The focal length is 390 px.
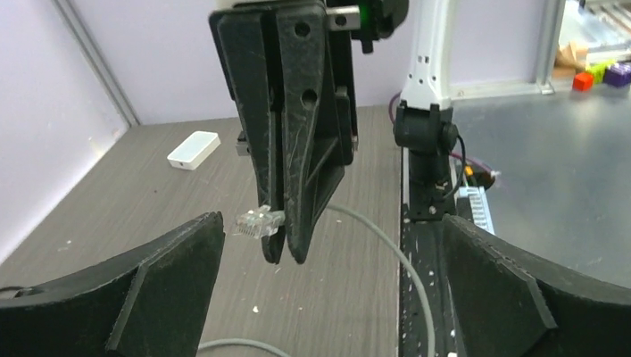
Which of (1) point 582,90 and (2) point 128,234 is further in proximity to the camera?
(1) point 582,90

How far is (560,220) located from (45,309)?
610 mm

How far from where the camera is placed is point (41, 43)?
2.748 ft

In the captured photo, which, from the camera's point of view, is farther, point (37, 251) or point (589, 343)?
point (37, 251)

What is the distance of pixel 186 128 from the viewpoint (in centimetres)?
97.1

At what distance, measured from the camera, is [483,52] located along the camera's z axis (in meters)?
0.789

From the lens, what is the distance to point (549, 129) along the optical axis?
679 millimetres

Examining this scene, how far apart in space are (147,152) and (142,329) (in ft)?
2.975

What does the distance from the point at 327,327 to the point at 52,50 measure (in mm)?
838

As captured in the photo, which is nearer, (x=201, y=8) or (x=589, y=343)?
(x=589, y=343)

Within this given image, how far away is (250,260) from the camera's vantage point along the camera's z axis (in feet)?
1.955

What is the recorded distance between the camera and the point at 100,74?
969 mm

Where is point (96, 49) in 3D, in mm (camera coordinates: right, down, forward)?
(-522, -309, 942)

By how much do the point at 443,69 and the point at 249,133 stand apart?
0.398 meters

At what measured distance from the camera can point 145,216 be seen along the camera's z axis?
0.733 m

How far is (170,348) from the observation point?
105 millimetres

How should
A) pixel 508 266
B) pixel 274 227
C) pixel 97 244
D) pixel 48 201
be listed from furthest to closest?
pixel 48 201 > pixel 97 244 > pixel 274 227 > pixel 508 266

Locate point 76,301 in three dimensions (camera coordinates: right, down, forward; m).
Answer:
(-0.041, 0.021, 0.068)

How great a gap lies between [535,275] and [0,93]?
3.110ft

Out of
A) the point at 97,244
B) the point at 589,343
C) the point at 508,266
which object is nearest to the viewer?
the point at 589,343

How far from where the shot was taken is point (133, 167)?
87.6cm

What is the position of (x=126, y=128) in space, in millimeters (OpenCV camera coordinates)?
(-498, -131, 1042)

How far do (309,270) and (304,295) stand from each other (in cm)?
4.2
